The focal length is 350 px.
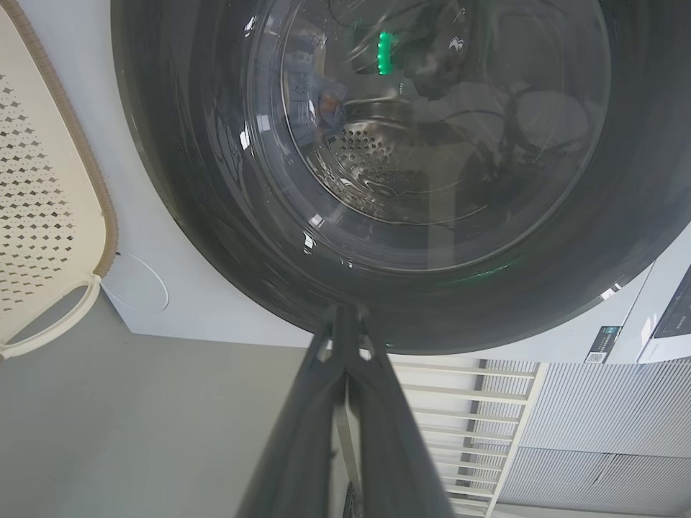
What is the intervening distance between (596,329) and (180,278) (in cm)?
47.7

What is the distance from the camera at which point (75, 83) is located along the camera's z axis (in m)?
0.309

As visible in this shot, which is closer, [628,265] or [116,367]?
[628,265]

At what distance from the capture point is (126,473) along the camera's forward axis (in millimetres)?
566

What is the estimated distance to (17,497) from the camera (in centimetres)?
40.0

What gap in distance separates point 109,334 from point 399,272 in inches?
17.39

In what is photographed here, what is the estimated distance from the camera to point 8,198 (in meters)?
0.356

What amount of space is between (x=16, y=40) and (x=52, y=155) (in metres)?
0.099

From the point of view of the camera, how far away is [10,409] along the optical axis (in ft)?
1.299

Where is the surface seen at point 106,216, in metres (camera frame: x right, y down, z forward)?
(-0.250, -0.044, 0.371)

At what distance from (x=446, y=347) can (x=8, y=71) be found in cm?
47.5

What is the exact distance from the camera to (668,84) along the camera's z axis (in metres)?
0.216

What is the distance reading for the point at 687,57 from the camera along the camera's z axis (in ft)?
0.659

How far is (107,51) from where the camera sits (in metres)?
0.289

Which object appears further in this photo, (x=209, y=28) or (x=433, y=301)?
(x=433, y=301)

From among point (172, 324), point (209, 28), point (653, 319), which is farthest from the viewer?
point (172, 324)

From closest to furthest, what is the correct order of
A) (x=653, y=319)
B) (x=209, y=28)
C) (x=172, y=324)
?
(x=209, y=28)
(x=653, y=319)
(x=172, y=324)

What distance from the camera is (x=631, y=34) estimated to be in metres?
0.219

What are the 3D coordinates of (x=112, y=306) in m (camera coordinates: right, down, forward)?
(-0.321, 0.065, 0.491)

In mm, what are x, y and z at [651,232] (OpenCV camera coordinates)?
(241, -21, 266)

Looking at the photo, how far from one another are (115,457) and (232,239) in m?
0.458

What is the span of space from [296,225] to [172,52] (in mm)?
177

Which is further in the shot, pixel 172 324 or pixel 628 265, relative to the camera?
pixel 172 324
